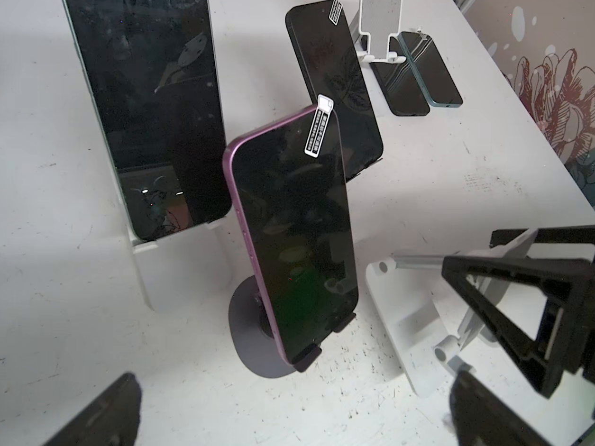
Moving forward 6.5 cm along where it's aimed, does the hand stay short of the small white printed label?
1. Yes
2. No
1
Moving forward 7 cm along where it's aimed, does the hand stay short of the empty white folding phone stand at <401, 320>?
1. Yes
2. No
1
Moving forward 8 cm along where it's aimed, does the hand stay short of the green-edged phone at <145, 98>?
1. Yes
2. No
1
Moving forward 30 cm along where it's aimed, does the hand stay short of the black phone at <332, 84>?
1. No
2. Yes
1
For the empty white folding phone stand, what's the left/right correction for the gripper?
1. 9.9 cm right
2. 9.9 cm left
1
Should the end effector go left or right so it's aligned with the small white printed label?
1. left
2. right
2
in the cam frame, jaws up or down toward the small white printed label
1. down
2. up
2
